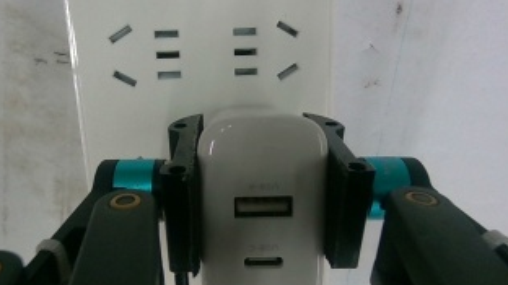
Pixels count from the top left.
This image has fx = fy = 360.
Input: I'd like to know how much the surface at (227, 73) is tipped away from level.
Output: Around 1 deg.
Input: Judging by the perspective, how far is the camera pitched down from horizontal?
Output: Around 76 deg.
